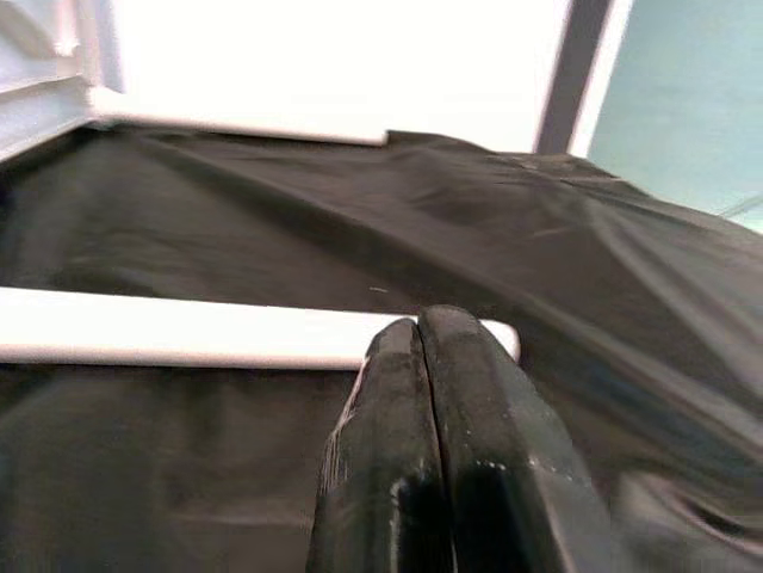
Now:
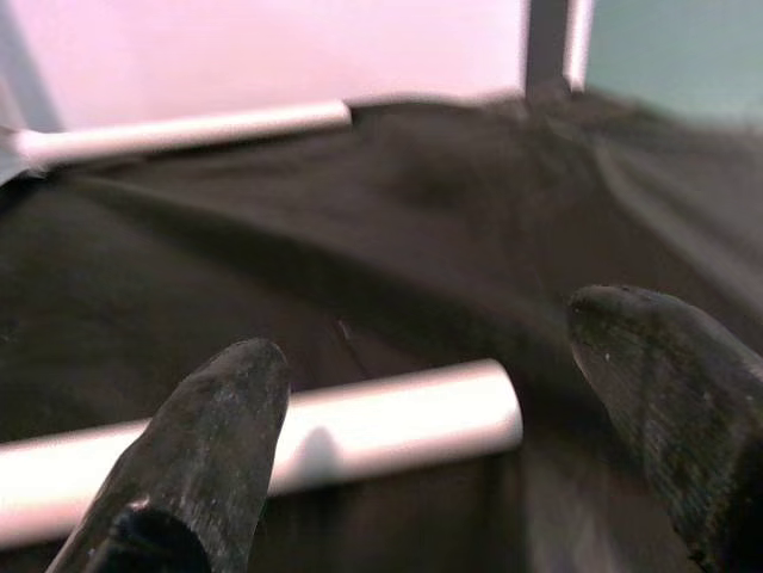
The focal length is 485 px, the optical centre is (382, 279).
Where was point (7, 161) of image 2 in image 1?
[78, 110]
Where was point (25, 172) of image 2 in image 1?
[92, 122]
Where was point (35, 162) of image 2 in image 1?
[102, 116]
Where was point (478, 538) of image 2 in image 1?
hidden
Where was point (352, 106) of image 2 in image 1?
[387, 130]
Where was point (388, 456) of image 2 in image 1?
hidden
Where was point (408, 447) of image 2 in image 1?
hidden
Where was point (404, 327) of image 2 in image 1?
[429, 294]
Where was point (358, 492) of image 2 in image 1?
hidden
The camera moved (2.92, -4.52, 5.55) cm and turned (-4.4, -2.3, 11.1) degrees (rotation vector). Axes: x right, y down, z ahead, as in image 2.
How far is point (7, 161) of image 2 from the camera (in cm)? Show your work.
In image 1: (78, 110)
Lens distortion: small
Corrected for the turn = (78, 110) rotated by (4.4, 2.3, -11.1) degrees = (67, 133)
Shift in x = 67 − 7 = 60 px
Pixels from centre = 67 − 382 = -315 px
Depth = (focal length × move right − pixels from centre × move ahead) / shift = (485 × 2.92 − (-315) × 5.55) / 60 = (1416.2 − (-1748.25)) / 60 = 3164.45 / 60 = 52.7 cm
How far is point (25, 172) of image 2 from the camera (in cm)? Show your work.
In image 1: (92, 122)
Lens distortion: small
Corrected for the turn = (92, 122) rotated by (4.4, 2.3, -11.1) degrees = (83, 142)
Shift in x = 83 − 25 = 58 px
Pixels from centre = 83 − 382 = -299 px
Depth = (focal length × move right − pixels from centre × move ahead) / shift = (485 × 2.92 − (-299) × 5.55) / 58 = (1416.2 − (-1659.45)) / 58 = 3075.65 / 58 = 53.0 cm
